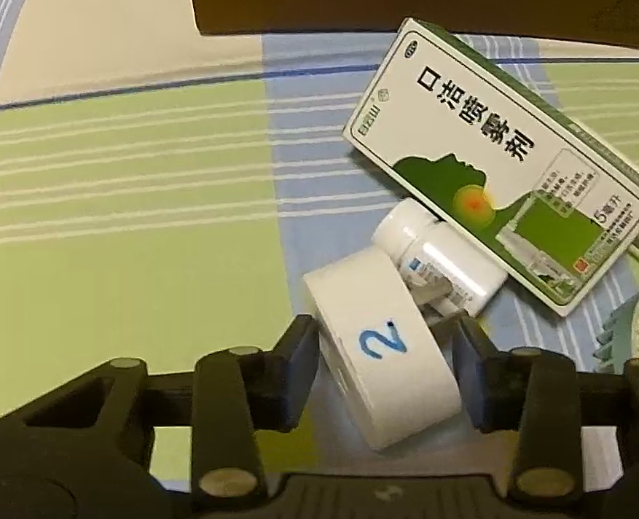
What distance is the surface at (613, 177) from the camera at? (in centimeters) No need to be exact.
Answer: Approx. 16 centimeters
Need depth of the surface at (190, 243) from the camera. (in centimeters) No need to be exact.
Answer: Approx. 21 centimeters
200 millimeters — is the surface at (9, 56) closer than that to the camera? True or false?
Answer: False
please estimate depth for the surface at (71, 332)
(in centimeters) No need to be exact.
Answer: Approx. 20 centimeters
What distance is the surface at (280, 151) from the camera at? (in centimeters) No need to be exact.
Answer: Approx. 23 centimeters
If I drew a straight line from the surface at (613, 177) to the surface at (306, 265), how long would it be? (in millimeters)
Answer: Approx. 118 millimeters
